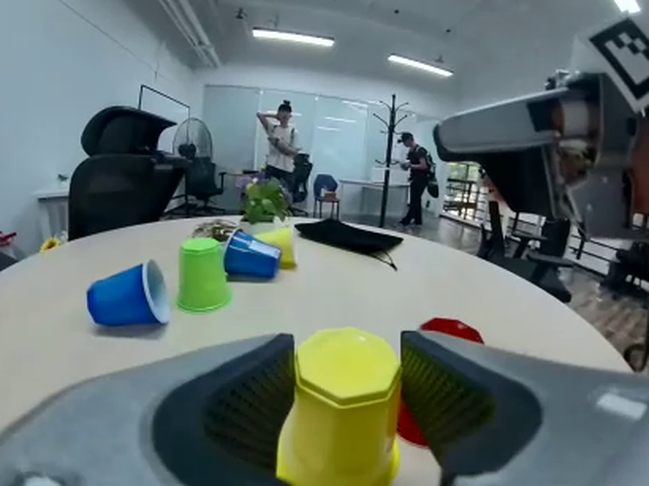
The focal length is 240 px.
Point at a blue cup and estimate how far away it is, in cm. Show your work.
Pixel: (249, 257)
Edge pixels: (250, 276), (254, 238)
Size in the image = sqrt((254 - 250)**2 + (276 - 238)**2) = 38 px
Real size ~ 5.9 cm
Distance = focal length * real size / size in the image = 240 * 5.9 / 38 = 37.3 cm
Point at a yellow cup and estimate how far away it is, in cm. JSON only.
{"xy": [280, 238], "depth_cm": 39.4}
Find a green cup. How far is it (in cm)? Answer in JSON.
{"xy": [203, 290], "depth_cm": 25.2}
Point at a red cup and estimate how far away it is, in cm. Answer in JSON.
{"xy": [436, 325], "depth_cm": 15.9}
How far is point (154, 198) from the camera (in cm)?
69.4
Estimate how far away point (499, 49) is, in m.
3.579
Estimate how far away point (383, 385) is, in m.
0.080
